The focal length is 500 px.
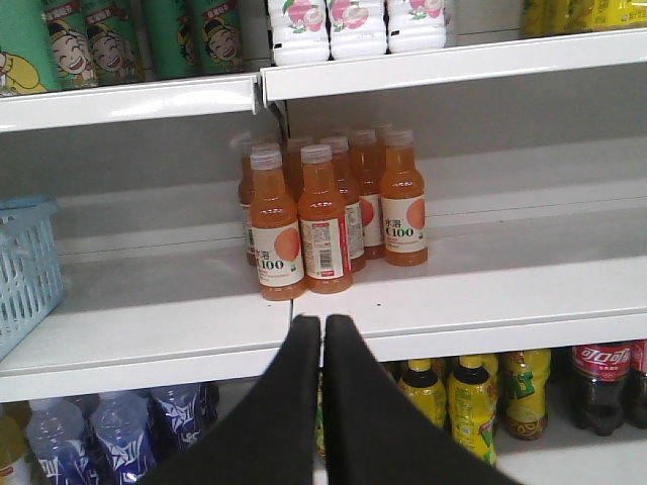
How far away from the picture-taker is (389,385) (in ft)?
0.282

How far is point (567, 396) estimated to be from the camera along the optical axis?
845 mm

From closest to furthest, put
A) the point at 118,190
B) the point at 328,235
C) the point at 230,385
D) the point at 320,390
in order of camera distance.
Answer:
1. the point at 320,390
2. the point at 328,235
3. the point at 118,190
4. the point at 230,385

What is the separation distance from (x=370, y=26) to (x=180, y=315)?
42.6cm

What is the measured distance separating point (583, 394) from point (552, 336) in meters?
0.285

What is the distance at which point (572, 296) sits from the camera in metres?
0.607

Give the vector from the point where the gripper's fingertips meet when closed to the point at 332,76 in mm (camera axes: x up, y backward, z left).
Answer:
(171, -349, -10)

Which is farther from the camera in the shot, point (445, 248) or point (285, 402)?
point (445, 248)

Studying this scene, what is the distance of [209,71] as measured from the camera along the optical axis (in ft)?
2.385

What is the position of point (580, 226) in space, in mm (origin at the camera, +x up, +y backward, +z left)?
(1, -818, -421)

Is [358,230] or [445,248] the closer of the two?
[358,230]

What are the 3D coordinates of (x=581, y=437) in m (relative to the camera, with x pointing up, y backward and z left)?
(-0.325, -0.780, -0.403)

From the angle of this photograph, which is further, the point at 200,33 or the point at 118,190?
the point at 118,190

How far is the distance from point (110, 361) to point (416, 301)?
369 mm

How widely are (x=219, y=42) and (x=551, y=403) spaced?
30.67 inches

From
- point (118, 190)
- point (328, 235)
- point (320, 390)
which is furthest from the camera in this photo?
point (118, 190)

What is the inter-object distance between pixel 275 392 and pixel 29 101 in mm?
486

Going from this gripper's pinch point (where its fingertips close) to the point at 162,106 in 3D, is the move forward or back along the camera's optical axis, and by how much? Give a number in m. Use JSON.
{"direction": "forward", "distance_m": 0.355}

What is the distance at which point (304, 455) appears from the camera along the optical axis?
65 mm

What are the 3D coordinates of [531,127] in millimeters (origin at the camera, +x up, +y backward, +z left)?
(166, -839, -350)

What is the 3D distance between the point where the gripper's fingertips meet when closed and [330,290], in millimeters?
557

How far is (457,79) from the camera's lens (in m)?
0.471

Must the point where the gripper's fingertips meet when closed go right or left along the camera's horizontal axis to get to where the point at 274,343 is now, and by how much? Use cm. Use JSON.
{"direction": "left", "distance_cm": 5.4}

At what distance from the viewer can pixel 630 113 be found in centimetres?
83.2

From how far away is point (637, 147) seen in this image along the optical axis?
33.43 inches

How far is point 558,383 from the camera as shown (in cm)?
86.9

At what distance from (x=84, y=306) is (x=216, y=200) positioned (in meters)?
0.269
